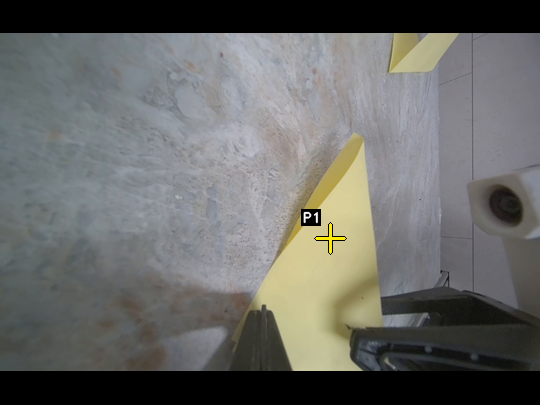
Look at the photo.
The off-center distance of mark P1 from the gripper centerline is 4.2 cm right.
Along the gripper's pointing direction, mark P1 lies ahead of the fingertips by 3.4 cm.
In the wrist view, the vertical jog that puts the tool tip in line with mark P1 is 2.1 cm up.
